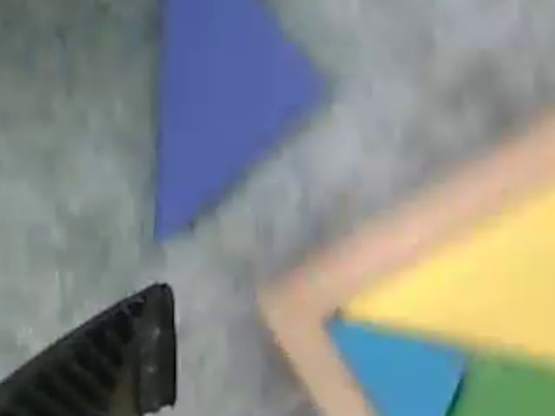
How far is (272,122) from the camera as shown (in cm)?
16.2

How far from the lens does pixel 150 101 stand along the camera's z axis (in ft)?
0.542

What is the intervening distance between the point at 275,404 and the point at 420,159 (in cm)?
6.8

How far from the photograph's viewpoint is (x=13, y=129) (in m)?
0.162

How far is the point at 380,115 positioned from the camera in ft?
0.572

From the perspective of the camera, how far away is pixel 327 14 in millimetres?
166

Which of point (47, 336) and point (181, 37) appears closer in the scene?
point (181, 37)

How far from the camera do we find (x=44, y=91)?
161 millimetres

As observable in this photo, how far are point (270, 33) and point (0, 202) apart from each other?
0.068 m

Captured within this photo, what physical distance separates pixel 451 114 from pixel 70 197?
86 millimetres

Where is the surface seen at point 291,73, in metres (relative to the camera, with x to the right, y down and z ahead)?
(0.003, -0.027, 0.160)

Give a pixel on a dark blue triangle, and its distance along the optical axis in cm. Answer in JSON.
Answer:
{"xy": [225, 86], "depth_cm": 15.8}

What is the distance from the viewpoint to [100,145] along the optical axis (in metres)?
0.166

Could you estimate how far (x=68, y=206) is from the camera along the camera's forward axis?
169 millimetres

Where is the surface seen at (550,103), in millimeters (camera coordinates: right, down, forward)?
(61, -23, 179)

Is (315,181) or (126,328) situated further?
(315,181)

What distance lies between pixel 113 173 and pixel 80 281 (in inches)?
1.03
